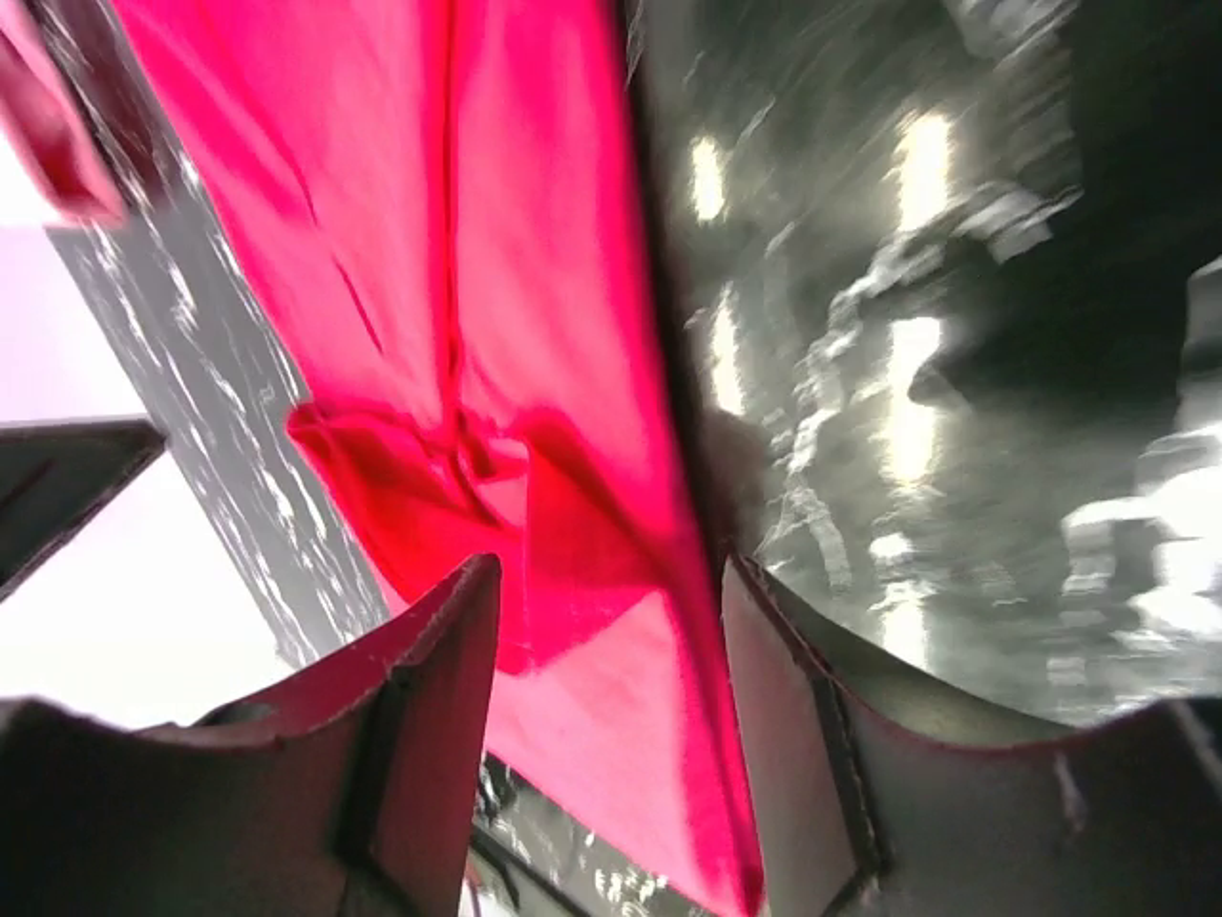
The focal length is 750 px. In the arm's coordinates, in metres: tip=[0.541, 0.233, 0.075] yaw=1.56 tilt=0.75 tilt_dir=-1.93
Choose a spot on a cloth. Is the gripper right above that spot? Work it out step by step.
Cloth: pixel (417, 172)
Spot straight below the gripper: (769, 436)
Offset right in the image ≈ -0.102 m
Offset up in the image ≈ 0.051 m
Image right, in the arm's axes = (cos(yaw), sin(yaw)) = (cos(1.56), sin(1.56)) = (0.011, 1.000)
Image up, in the arm's axes = (-sin(yaw), cos(yaw)) = (-1.000, 0.011)
Move = offset right * image right + offset up * image up = -0.102 * (0.011, 1.000) + 0.051 * (-1.000, 0.011) = (-0.052, -0.101) m
Target = tip + move = (0.541, 0.233) + (-0.052, -0.101) = (0.489, 0.132) m
Length of the move = sqrt((-0.052)^2 + (-0.101)^2) = 0.114 m
Lined up (within 0.02 m)? 0.114 >= 0.02, so no
